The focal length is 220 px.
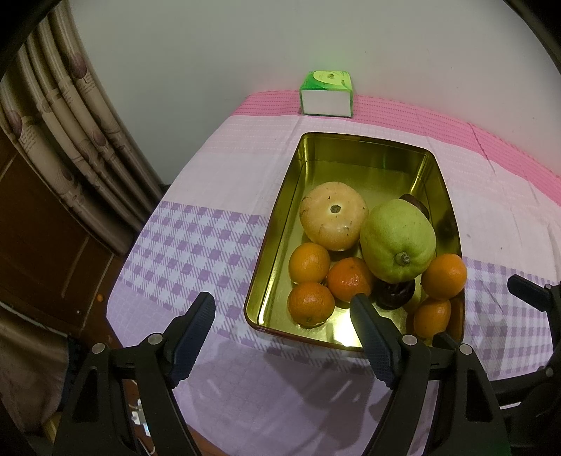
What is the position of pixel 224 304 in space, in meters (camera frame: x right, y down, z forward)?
(-0.056, 0.067, 0.202)

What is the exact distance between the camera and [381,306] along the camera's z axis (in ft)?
0.58

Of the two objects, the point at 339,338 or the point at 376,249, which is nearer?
the point at 376,249

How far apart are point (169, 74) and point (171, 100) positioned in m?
0.10

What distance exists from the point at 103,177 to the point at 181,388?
913 mm

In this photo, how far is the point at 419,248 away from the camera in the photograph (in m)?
0.12

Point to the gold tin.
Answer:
(277,246)

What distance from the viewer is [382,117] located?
1.118ft

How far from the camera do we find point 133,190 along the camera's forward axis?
0.83 metres

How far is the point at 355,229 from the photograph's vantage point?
0.580ft

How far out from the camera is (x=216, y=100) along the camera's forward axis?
20.44 inches

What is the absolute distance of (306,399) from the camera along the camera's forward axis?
14.6cm

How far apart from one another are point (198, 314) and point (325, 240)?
12.8 cm

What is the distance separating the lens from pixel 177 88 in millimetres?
495

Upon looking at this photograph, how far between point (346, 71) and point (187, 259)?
49.0cm

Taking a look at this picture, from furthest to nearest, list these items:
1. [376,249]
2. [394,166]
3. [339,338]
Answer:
[394,166] → [339,338] → [376,249]

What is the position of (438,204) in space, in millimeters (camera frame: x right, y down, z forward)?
(178, -37, 194)

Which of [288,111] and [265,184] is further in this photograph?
[288,111]
